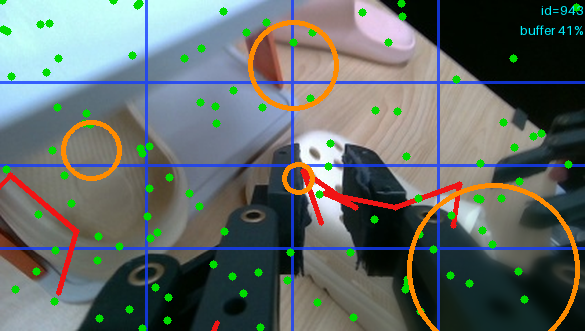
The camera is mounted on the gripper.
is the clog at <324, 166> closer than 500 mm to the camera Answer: yes
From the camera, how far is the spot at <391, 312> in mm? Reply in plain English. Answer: The depth is 191 mm.
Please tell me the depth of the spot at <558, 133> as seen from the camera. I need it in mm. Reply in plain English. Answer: It's 221 mm away.
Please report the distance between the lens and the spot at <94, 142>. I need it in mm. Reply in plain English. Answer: Around 186 mm.
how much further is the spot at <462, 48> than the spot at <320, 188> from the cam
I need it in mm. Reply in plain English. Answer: That's about 450 mm.
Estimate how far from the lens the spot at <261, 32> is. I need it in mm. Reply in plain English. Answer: The depth is 271 mm.
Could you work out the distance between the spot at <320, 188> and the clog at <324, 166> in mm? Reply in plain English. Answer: ~18 mm
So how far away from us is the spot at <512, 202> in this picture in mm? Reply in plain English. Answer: It's 361 mm away.
